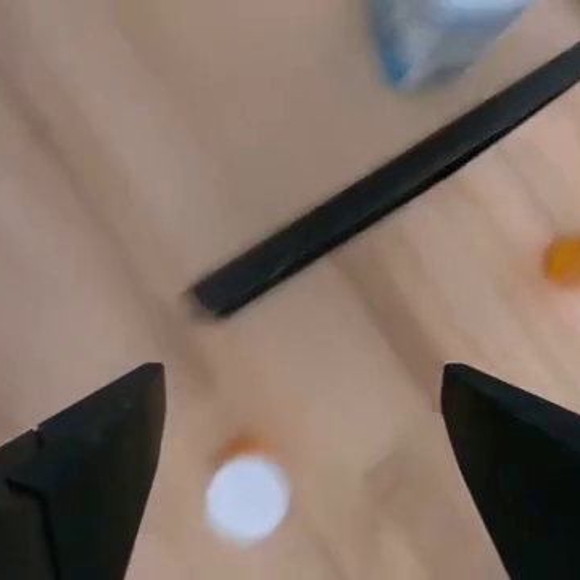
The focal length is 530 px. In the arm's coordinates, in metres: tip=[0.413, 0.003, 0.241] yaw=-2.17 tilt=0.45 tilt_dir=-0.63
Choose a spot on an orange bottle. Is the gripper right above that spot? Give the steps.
Orange bottle: at (245, 498)
Spot straight below the gripper: (271, 353)
Gap right in the image ≈ -0.016 m
Gap up in the image ≈ -0.078 m
Image right, in the arm's axes = (cos(yaw), sin(yaw)) = (cos(-2.17), sin(-2.17)) = (-0.564, -0.826)
Image up, in the arm's axes = (-sin(yaw), cos(yaw)) = (0.826, -0.564)
Move = gap right * image right + gap up * image up = -0.016 * (-0.564, -0.826) + (-0.078) * (0.826, -0.564) = (-0.055, 0.057) m
Target = tip + move = (0.413, 0.003) + (-0.055, 0.057) = (0.358, 0.060) m
Distance to move = sqrt((-0.055)^2 + 0.057^2) = 0.079 m
Lined up (within 0.02 m)? 0.079 >= 0.02, so no
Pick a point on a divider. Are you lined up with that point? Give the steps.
Divider: at (393, 186)
Spot straight below the gripper: (271, 353)
Gap right in the image ≈ 0.038 m
Gap up in the image ≈ 0.063 m
Image right, in the arm's axes = (cos(yaw), sin(yaw)) = (cos(-2.17), sin(-2.17)) = (-0.564, -0.826)
Image up, in the arm's axes = (-sin(yaw), cos(yaw)) = (0.826, -0.564)
Move = gap right * image right + gap up * image up = 0.038 * (-0.564, -0.826) + 0.063 * (0.826, -0.564) = (0.031, -0.067) m
Target = tip + move = (0.413, 0.003) + (0.031, -0.067) = (0.444, -0.064) m
Distance to move = sqrt(0.031^2 + (-0.067)^2) = 0.074 m
Lined up (within 0.02 m)? 0.074 >= 0.02, so no
